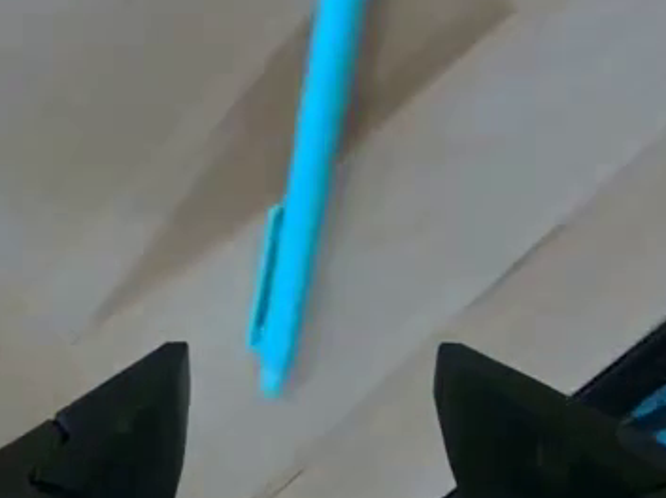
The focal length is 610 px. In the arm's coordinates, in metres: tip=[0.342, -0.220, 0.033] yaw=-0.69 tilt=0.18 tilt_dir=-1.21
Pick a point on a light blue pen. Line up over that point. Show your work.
Light blue pen: pixel (306, 170)
Going straight down, the gripper lands at: (281, 265)
Error right in the picture ≈ 0.006 m
Error up in the picture ≈ 0.024 m
Picture right, in the arm's axes = (cos(yaw), sin(yaw)) = (cos(-0.69), sin(-0.69)) = (0.771, -0.637)
Picture up, in the arm's axes = (-sin(yaw), cos(yaw)) = (0.637, 0.771)
Move = error right * picture right + error up * picture up = 0.006 * (0.771, -0.637) + 0.024 * (0.637, 0.771) = (0.020, 0.015) m
Goal = tip + move = (0.342, -0.220) + (0.020, 0.015) = (0.362, -0.205) m
Distance to move = sqrt(0.020^2 + 0.015^2) = 0.025 m
Lined up to begin with (within 0.02 m)? 0.025 >= 0.02, so no
